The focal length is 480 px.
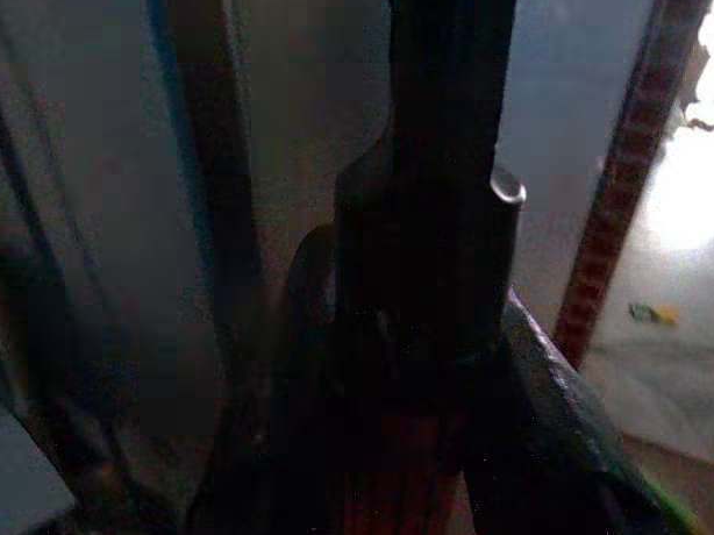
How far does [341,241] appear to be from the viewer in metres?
0.06

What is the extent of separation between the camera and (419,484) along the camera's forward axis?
0.07 metres

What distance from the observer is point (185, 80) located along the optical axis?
11.87 inches

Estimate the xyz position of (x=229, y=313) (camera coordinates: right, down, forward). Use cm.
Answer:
(-10.5, 3.8, 39.8)

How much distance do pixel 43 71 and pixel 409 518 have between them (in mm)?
396

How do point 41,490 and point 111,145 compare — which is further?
point 41,490

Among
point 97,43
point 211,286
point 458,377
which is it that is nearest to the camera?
point 458,377

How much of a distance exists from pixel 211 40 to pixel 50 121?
0.557ft

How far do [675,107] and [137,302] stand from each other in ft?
2.70

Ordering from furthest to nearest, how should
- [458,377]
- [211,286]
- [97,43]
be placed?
[211,286] → [97,43] → [458,377]

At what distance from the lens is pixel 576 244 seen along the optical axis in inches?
35.43

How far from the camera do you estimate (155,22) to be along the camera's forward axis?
28.7cm

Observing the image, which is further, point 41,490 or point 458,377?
point 41,490

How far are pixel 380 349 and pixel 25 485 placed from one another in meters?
0.53

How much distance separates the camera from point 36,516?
1.413ft

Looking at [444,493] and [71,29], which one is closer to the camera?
[444,493]

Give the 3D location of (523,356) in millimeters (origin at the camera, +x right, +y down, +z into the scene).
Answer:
(23, 12, 64)

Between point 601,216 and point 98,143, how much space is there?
0.81 m

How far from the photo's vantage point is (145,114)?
325 mm

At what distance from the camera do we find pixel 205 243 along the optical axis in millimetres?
368

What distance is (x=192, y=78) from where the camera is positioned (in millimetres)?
299

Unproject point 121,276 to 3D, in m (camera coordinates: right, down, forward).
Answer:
(-0.210, 0.008, 0.430)

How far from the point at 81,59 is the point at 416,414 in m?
0.36
